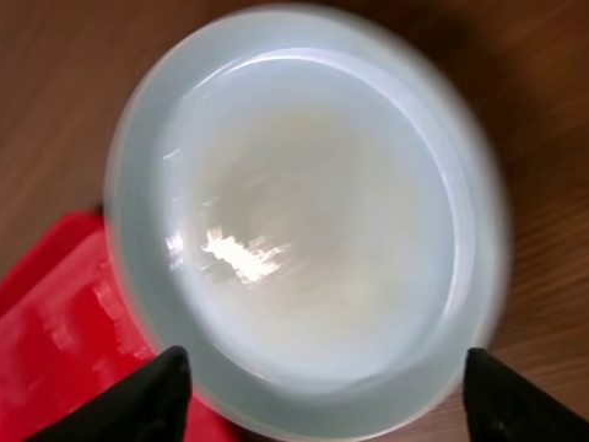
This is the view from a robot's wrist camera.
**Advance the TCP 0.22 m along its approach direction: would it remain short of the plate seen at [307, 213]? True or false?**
False

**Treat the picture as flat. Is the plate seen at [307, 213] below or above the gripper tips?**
Above

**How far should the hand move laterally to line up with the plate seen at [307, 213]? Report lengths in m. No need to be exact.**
0.01 m to the left

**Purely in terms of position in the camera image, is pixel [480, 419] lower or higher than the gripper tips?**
Lower

